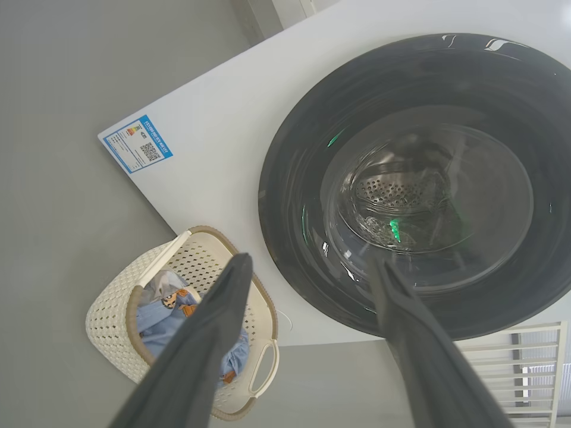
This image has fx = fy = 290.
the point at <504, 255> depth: 16.4 in
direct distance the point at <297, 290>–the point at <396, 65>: 15.4 in
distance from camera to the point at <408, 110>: 13.3 in
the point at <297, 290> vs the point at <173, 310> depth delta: 3.2 in
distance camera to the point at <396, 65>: 11.6 in
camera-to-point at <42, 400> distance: 14.4 in
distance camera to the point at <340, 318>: 20.9 in
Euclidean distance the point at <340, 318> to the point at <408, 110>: 14.7 in
